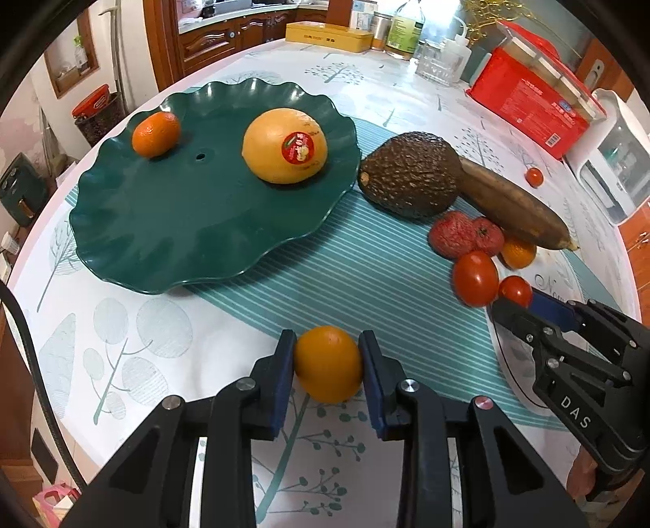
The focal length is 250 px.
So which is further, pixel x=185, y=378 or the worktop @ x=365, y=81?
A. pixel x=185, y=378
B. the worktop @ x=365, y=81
B
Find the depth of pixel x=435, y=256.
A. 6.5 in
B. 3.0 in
A
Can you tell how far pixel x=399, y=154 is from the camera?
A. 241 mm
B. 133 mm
B
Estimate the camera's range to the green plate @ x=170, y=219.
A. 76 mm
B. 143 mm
B
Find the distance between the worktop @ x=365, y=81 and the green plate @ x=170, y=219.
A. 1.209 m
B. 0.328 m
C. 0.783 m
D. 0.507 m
B
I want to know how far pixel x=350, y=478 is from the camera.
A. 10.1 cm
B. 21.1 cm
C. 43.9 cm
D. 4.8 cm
A
